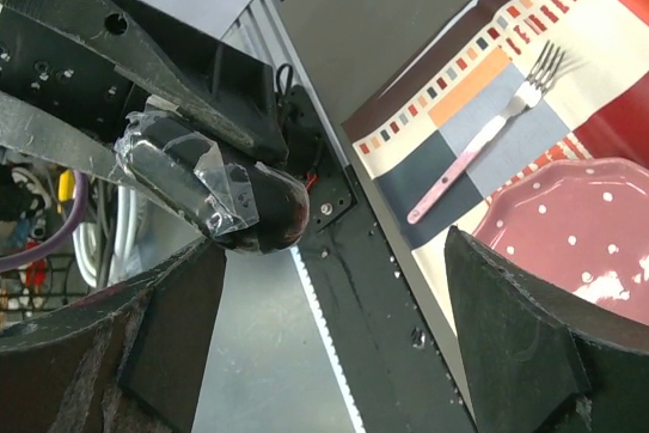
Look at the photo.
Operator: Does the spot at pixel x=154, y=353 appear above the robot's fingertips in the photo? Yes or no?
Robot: No.
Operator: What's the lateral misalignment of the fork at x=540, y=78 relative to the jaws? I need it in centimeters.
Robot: Should be 18.0 centimeters right.
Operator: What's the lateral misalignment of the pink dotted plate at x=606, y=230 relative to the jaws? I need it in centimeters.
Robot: Should be 20.6 centimeters right.
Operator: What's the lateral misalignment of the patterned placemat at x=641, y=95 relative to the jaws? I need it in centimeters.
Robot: Should be 23.7 centimeters right.
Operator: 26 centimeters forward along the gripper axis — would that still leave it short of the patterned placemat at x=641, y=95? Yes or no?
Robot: No
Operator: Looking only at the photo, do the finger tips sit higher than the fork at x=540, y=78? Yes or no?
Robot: No.
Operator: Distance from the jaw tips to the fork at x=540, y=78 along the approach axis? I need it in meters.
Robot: About 0.260 meters along the axis.
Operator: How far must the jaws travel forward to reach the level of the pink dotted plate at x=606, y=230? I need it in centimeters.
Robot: Still 12.1 centimeters.
